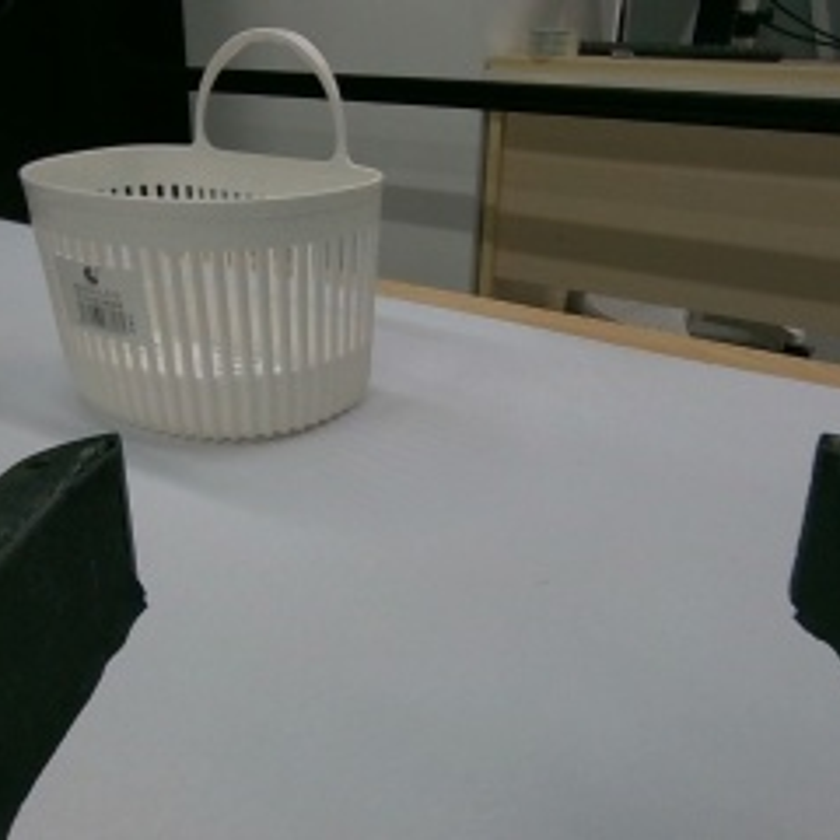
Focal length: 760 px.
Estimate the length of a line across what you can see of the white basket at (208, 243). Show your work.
Actual size ≈ 13.8 cm
Edge pixels: (50, 283), (377, 205)
Apparent size = √((377 − 50)² + (283 − 205)²) = 336 px
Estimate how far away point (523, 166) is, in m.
1.460
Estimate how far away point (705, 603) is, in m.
0.234
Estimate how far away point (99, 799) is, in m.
0.170
